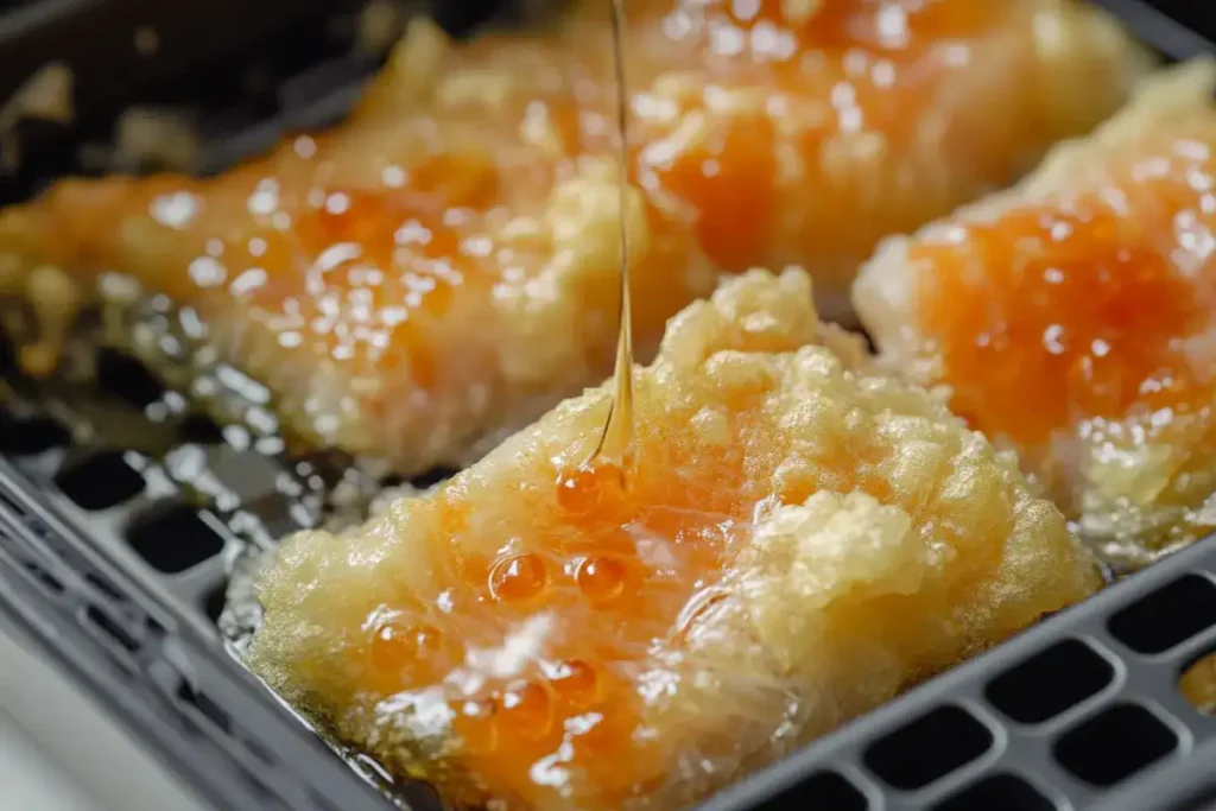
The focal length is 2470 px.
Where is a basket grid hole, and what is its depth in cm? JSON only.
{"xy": [929, 748], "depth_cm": 21.9}
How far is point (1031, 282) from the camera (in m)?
0.275
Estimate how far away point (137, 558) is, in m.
0.264
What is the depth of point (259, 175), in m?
0.300
